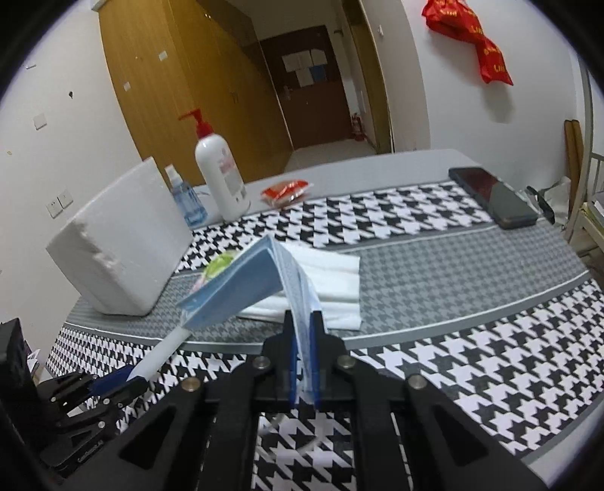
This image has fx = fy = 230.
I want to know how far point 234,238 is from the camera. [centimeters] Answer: approx. 32.9 centimeters
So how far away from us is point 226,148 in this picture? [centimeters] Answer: approx. 33.3 centimeters
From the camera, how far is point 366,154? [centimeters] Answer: approx. 262.4 centimeters
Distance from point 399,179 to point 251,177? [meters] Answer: approx. 1.700 meters
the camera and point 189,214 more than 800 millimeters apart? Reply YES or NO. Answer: NO
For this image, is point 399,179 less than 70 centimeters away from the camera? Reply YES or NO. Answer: YES
